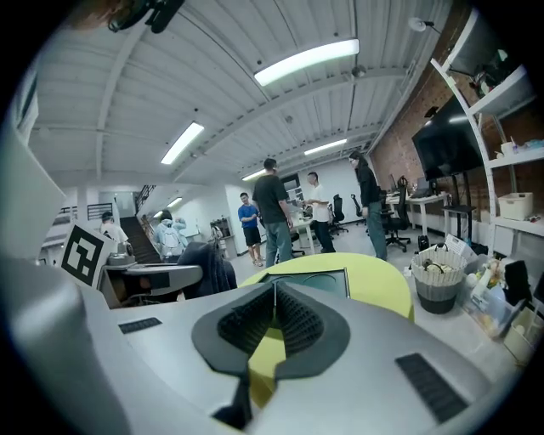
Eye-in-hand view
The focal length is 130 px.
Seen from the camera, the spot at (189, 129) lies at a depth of 152.7 cm.
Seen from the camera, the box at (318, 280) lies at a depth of 30.4 cm.
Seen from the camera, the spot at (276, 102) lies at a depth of 179.9 cm.
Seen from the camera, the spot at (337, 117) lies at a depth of 254.1 cm.
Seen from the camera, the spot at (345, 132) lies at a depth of 308.4 cm.
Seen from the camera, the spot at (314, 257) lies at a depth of 66.0 cm.
